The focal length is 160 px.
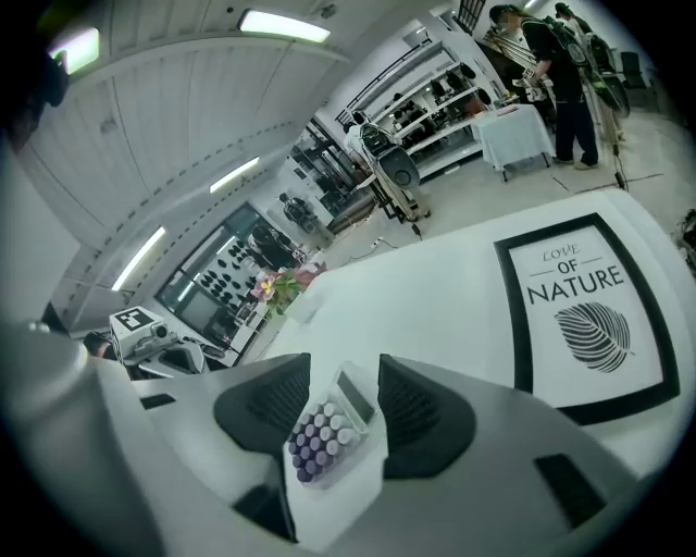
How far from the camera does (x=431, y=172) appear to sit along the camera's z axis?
2.541m

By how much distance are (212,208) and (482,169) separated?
18.419 ft

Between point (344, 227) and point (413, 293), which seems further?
point (344, 227)

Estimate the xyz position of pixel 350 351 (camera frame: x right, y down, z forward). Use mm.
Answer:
(4, 125, 253)

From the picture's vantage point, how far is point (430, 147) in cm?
283.5

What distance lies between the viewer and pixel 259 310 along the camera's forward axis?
12.487 ft

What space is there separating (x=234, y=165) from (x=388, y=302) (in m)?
4.136

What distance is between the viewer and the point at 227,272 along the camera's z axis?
367.4 cm

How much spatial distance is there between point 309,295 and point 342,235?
3788mm

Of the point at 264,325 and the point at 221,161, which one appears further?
the point at 264,325

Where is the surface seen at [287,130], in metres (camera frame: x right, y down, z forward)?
(-1.421, -3.416, 2.966)

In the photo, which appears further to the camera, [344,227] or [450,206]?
[344,227]

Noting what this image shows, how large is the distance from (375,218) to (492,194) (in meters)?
2.184

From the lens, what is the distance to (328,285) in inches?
19.07

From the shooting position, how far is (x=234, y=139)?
79.53 inches

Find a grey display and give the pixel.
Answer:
[327, 430]

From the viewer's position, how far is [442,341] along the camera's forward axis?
0.540 feet

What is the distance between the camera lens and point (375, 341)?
0.233 meters
